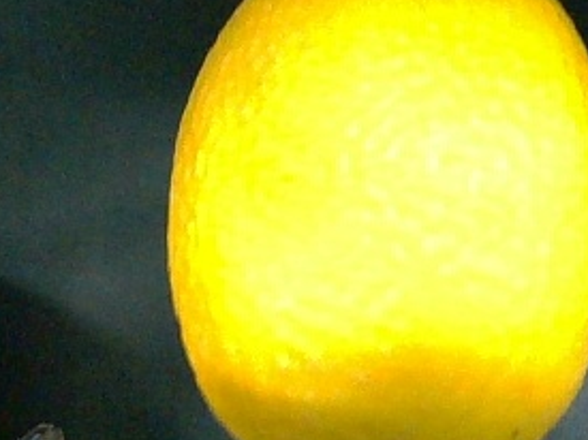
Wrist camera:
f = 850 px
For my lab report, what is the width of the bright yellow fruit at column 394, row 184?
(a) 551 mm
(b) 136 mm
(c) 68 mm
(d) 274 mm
(c) 68 mm
